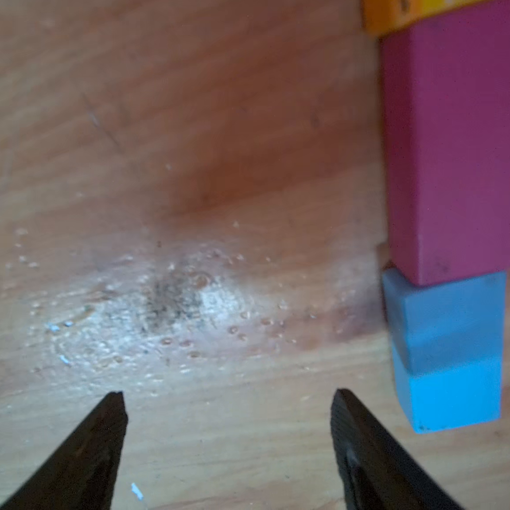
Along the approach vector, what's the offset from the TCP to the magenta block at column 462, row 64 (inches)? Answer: 0.5 in.
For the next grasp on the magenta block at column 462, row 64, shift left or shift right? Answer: Right.
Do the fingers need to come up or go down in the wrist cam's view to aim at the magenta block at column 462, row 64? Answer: Up.
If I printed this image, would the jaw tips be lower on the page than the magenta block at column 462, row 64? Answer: Yes.
